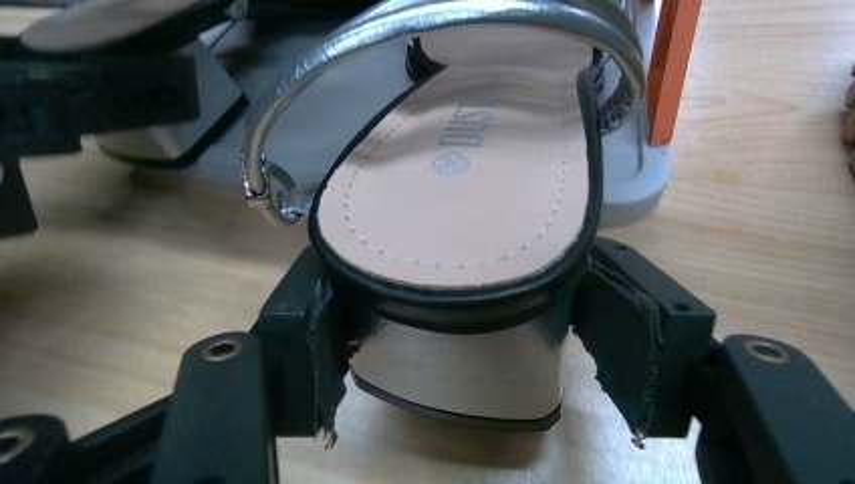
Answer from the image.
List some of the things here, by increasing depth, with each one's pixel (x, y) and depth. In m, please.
- orange plastic part: [672, 69]; 0.148 m
- brown object: [849, 124]; 0.161 m

